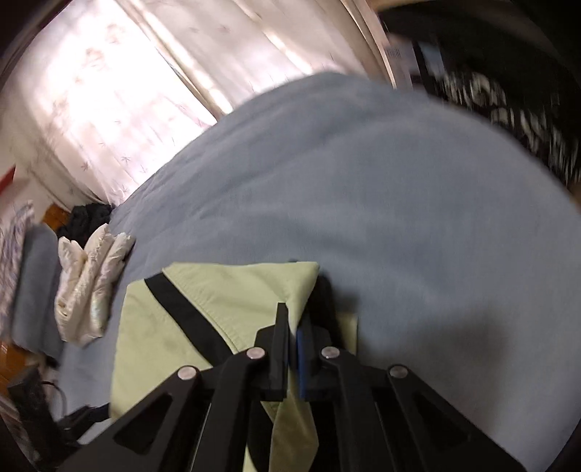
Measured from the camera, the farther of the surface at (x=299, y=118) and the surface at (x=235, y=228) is the surface at (x=299, y=118).
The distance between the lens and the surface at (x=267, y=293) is 6.4 inches.
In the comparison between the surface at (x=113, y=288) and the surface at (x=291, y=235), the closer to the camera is the surface at (x=291, y=235).
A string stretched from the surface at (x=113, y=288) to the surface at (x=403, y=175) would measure 24.5 inches.
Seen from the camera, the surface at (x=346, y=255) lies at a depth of 7.3 inches.
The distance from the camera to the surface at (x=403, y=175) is 7.9 inches.
